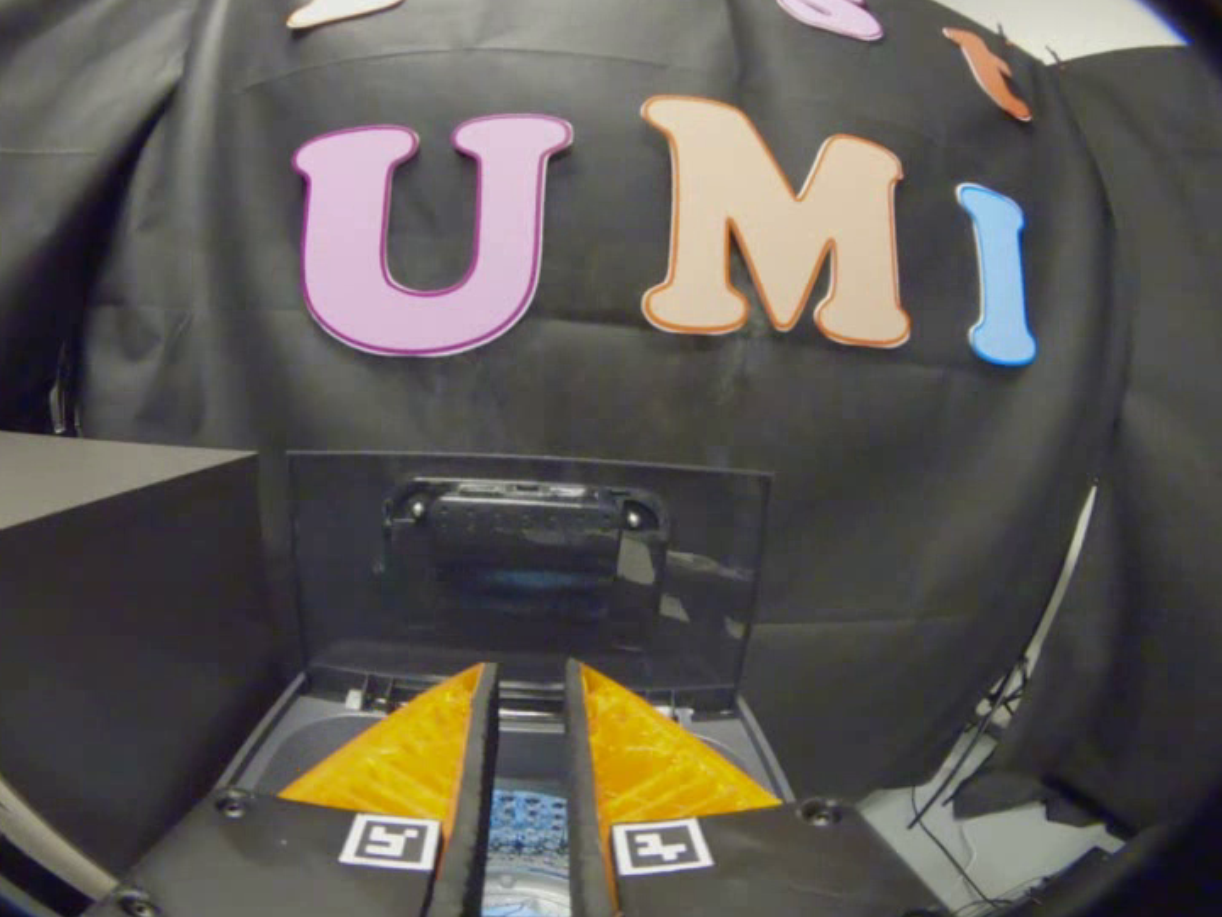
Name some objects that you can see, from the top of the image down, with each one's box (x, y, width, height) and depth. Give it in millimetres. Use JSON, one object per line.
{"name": "purple letter U", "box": [293, 114, 280, 242], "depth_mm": 537}
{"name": "blue letter I", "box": [956, 183, 81, 183], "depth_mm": 531}

